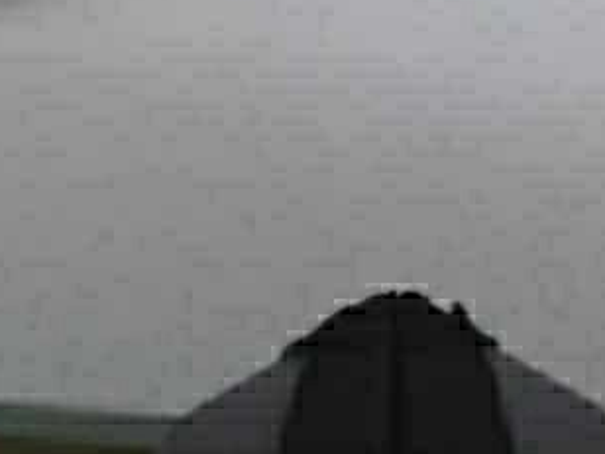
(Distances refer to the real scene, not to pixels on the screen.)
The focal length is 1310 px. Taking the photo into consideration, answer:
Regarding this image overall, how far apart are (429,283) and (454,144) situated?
0.09 m

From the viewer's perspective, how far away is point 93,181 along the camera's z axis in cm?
58.2

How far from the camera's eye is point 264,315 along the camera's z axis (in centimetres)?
55.8

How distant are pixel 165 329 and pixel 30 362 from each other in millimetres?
56

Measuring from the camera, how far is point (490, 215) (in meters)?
0.61

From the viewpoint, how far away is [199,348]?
54.3cm

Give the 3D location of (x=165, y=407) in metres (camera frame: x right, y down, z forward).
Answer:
(-0.054, 0.072, 0.524)

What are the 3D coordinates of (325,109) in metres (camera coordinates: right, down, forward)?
(0.011, -0.056, 0.632)

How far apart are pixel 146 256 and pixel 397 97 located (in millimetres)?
159

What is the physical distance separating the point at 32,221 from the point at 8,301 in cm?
4.1

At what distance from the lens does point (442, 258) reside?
59.3cm

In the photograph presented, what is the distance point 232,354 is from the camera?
543 mm

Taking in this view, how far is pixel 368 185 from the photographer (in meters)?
0.61

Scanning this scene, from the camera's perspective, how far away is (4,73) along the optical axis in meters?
0.61

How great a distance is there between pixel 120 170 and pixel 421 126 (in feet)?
0.48

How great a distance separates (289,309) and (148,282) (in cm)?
6.0

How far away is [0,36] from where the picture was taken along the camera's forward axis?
620 mm

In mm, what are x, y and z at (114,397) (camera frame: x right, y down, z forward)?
(-74, 68, 523)
